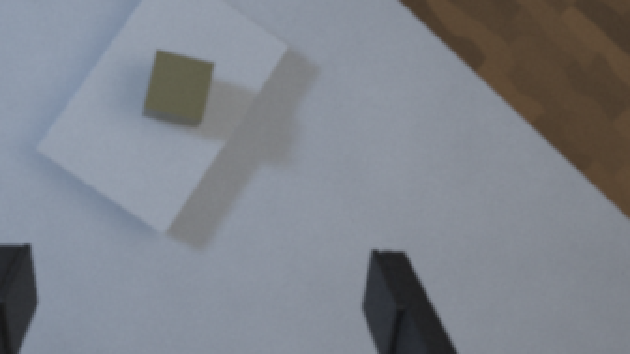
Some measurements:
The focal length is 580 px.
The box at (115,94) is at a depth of 0.337 m.
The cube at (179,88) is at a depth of 0.316 m.
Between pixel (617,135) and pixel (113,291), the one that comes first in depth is pixel (113,291).
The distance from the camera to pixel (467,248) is 0.434 m.
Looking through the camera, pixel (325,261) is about 0.402 m away.
